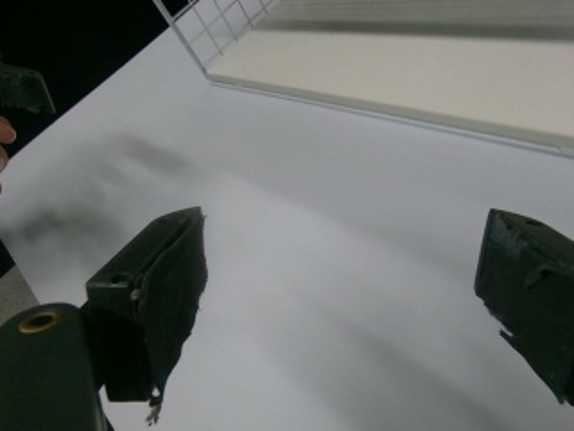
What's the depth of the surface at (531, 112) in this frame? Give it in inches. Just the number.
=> 8.2
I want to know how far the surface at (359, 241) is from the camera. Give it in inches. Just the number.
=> 8.7
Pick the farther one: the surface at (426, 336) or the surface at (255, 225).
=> surface at (255, 225)
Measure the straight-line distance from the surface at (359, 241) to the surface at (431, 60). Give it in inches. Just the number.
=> 5.7
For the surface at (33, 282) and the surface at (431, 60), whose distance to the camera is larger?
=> surface at (33, 282)
